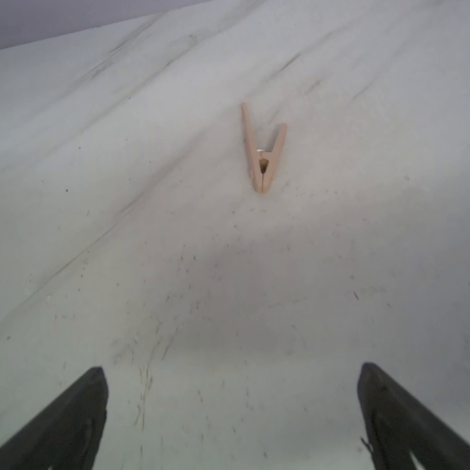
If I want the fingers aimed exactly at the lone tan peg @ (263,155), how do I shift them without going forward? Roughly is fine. Roughly 0.02 m right and 0.04 m up.
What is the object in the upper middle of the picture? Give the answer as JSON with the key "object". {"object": "wooden clothespin"}
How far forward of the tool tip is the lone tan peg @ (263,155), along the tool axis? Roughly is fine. Approximately 0.14 m.
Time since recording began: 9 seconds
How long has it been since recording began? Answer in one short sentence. It has been 9 seconds since recording began.
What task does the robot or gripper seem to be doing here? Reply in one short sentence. It seems to be reaching toward a small item on the surface, probably to pick it up.
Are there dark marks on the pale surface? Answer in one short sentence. Yes, the pale surface has dark marks on it.
